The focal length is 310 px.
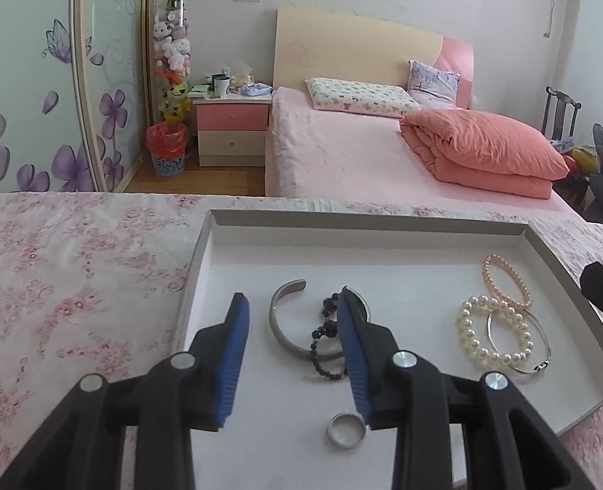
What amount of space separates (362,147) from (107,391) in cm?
128.9

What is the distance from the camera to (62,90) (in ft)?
2.897

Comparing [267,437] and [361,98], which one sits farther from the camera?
[361,98]

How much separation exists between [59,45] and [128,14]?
27.82 inches

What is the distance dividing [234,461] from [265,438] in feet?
0.070

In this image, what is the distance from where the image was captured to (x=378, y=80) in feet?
6.116

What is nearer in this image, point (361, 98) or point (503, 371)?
point (503, 371)

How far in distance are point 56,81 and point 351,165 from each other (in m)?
1.238

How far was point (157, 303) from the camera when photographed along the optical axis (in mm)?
203

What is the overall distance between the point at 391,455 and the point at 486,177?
1179 millimetres

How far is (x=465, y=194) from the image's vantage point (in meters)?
1.043

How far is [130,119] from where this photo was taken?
1584 mm

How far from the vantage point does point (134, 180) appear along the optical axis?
66.62 inches

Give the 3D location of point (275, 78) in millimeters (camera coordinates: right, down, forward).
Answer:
(-163, -1066, 1805)

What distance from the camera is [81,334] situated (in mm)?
169

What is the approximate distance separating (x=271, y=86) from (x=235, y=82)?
0.264 meters

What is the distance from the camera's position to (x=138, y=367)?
0.161m

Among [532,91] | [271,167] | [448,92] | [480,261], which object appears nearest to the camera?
[480,261]

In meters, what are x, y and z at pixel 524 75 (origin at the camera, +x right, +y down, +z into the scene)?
(1.985, -1.439, 1.915)

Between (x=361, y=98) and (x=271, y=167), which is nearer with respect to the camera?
(x=271, y=167)

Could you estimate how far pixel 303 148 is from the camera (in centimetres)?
117.4

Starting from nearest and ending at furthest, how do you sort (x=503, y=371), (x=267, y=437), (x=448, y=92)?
(x=267, y=437)
(x=503, y=371)
(x=448, y=92)

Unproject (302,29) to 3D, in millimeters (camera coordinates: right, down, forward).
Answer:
(15, -1345, 1628)
